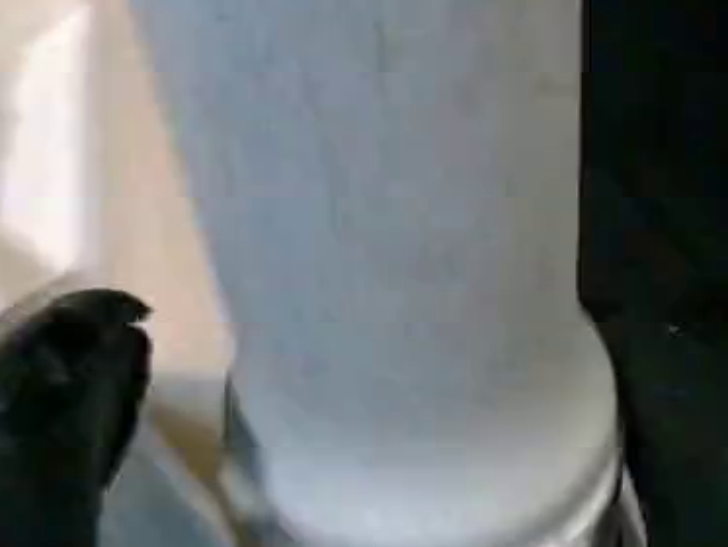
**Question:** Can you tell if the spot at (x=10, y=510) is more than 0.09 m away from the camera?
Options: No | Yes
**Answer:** No

